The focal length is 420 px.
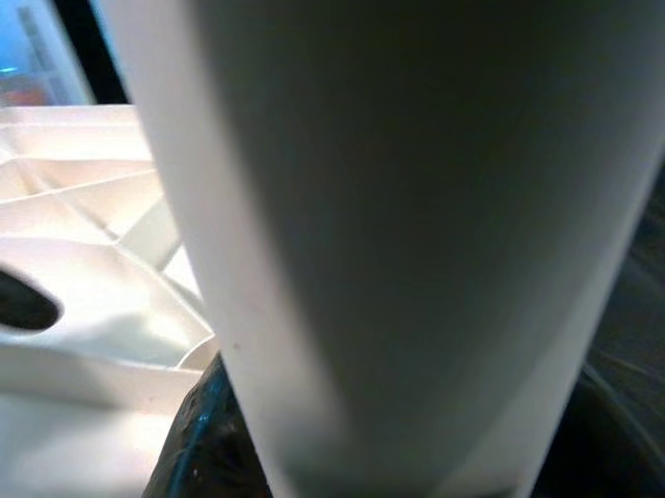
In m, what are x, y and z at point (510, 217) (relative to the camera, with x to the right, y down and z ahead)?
(0.020, -0.003, 0.047)

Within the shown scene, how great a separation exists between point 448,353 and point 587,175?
0.027 metres

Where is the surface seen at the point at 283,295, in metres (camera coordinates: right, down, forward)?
(-0.006, 0.006, 0.050)

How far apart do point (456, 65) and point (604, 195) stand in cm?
2.7

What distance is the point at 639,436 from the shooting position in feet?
0.188

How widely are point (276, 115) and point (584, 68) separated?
0.031m

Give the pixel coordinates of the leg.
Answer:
(395, 239)

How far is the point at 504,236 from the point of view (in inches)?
1.89

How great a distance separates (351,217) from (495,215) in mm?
16

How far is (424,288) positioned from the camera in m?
0.049

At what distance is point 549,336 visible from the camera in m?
0.057

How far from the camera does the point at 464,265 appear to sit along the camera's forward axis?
0.048 metres

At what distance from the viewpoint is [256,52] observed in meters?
0.041

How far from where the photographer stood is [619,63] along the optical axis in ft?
0.139

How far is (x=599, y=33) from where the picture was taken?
3.9 centimetres
